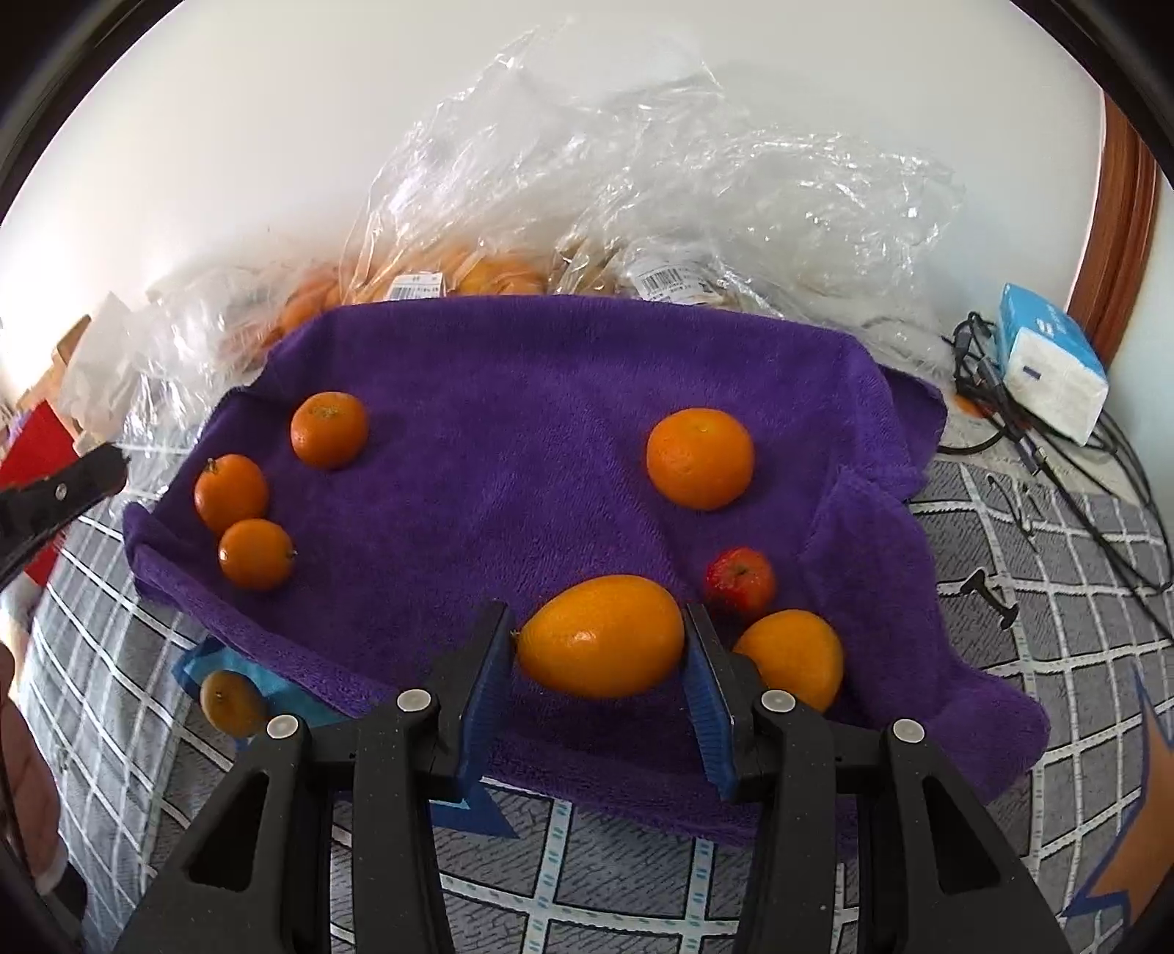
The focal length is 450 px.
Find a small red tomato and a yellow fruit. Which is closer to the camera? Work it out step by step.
Small red tomato: at (739, 581), depth ~ 13.1 cm
Yellow fruit: at (609, 637), depth ~ 9.7 cm
Comparison: 9.7 < 13.1
Closer to the camera: yellow fruit
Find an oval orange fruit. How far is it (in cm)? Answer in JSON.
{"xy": [328, 428], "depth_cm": 18.2}
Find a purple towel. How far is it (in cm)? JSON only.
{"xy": [499, 475], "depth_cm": 18.6}
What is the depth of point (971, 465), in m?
0.17
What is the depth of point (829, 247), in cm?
24.0
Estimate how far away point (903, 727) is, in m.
0.06
